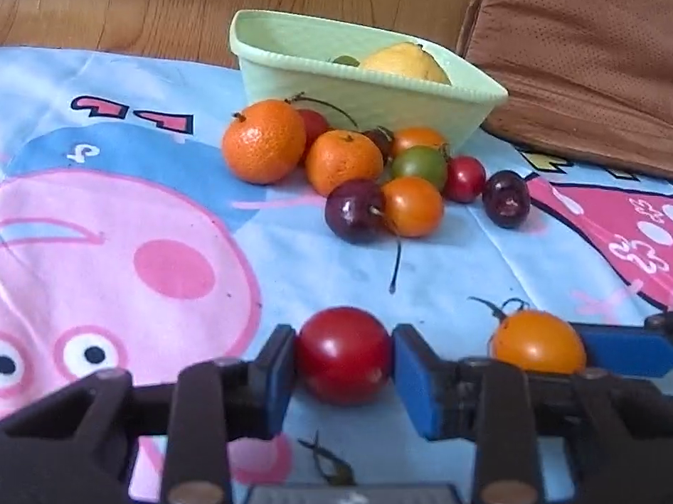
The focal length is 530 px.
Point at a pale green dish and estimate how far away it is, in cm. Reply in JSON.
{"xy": [309, 80], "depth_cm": 27.0}
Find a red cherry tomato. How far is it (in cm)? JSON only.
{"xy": [342, 354], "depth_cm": 14.1}
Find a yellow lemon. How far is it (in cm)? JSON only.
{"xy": [405, 61], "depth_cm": 30.1}
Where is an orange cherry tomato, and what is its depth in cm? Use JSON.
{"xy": [538, 340], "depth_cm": 15.9}
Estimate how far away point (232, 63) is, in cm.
42.3
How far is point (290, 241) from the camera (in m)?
0.217
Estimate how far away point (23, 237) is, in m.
0.176
